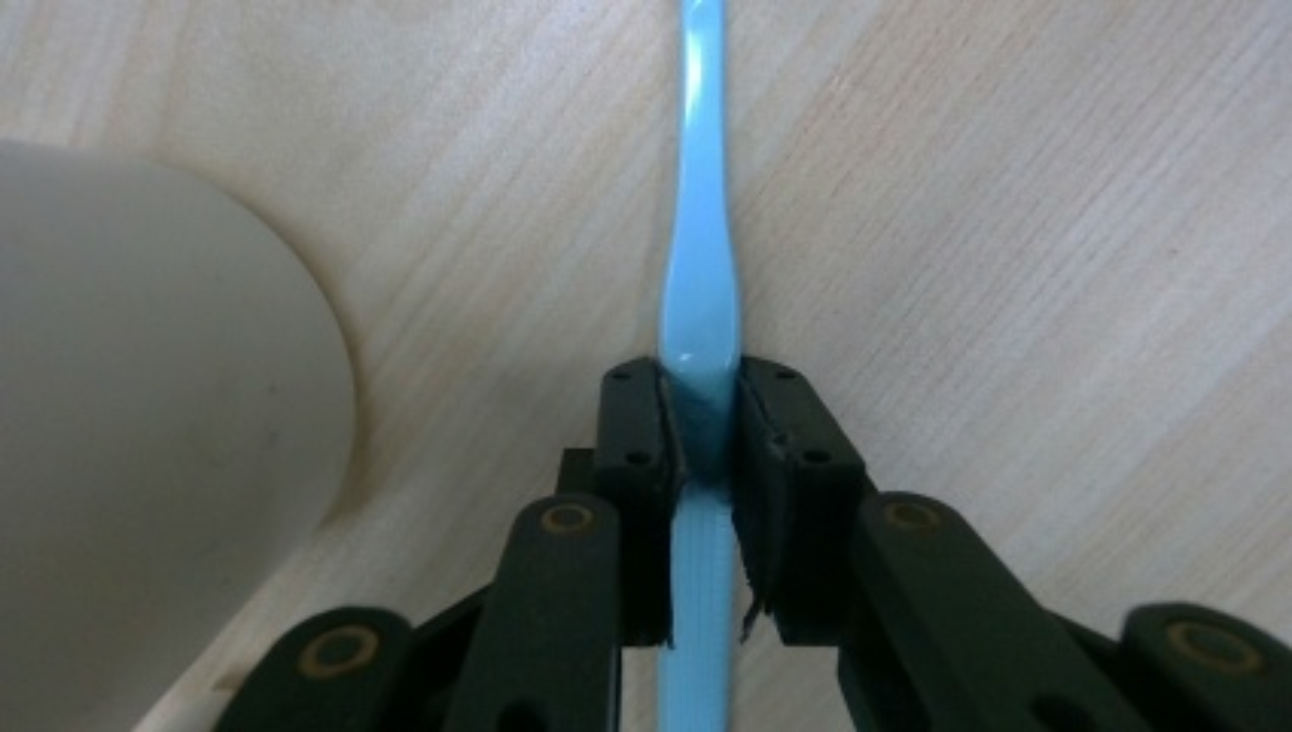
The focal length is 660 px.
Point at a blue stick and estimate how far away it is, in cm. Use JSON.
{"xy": [702, 230], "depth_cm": 9.7}
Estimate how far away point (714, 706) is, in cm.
10.4
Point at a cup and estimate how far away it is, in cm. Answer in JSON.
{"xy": [138, 425], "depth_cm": 6.0}
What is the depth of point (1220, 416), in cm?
10.8
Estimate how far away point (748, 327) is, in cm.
9.7
